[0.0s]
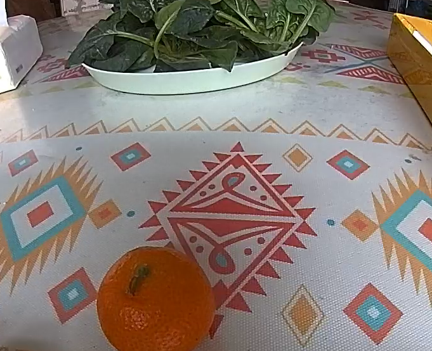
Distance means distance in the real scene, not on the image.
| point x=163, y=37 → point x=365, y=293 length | 206 millimetres |
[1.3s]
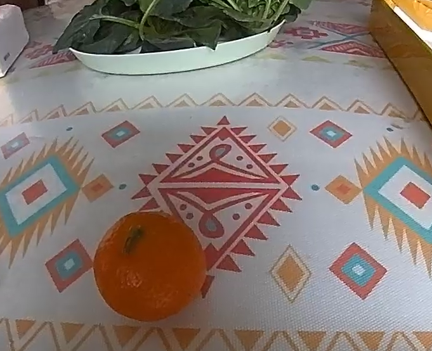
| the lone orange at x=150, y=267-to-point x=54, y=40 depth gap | 260 millimetres |
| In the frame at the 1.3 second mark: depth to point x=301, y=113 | 218 millimetres |
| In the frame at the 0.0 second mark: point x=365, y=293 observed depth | 130 millimetres |
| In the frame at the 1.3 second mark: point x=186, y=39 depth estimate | 239 millimetres |
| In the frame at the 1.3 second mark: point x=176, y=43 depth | 239 millimetres |
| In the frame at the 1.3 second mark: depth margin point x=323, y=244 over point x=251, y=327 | 25 millimetres |
